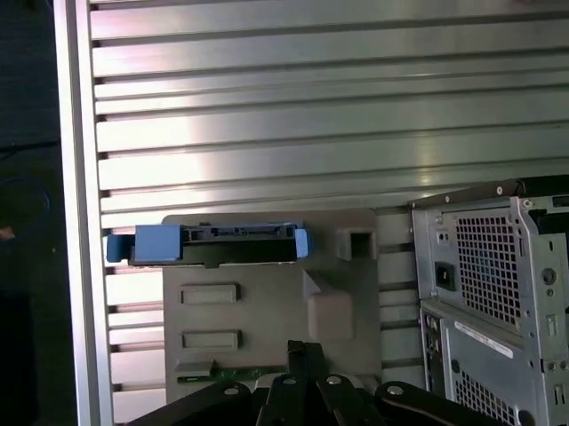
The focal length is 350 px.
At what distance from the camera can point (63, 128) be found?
0.362 metres

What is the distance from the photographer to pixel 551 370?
0.192m

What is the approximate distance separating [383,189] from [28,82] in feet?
4.421

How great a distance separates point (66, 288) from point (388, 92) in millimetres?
1197

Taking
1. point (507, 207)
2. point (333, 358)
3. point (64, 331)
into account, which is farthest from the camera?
point (64, 331)

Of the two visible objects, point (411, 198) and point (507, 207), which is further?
point (411, 198)

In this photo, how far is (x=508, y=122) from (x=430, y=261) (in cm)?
17.5

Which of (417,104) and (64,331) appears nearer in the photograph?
(417,104)

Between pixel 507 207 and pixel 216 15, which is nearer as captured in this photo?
pixel 507 207

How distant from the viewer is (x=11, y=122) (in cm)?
117.9

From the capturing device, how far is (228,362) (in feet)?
1.143

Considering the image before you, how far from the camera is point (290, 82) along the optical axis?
0.368 meters

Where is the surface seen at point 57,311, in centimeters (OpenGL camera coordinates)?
(-74.9, -31.2, -114.6)

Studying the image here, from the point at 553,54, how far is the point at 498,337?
13.05 inches

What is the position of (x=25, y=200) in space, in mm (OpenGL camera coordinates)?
(-867, 58, -1163)

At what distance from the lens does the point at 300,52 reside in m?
0.369

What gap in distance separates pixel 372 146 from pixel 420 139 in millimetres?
52

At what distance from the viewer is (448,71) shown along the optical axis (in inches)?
14.70

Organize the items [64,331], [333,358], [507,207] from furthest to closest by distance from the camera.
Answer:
[64,331]
[333,358]
[507,207]

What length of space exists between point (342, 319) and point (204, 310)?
7.01 inches

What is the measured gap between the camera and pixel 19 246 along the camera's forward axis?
45.46 inches

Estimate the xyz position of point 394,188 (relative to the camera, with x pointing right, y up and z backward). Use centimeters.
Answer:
(11.5, 3.0, -36.8)

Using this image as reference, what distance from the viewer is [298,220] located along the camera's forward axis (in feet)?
1.170
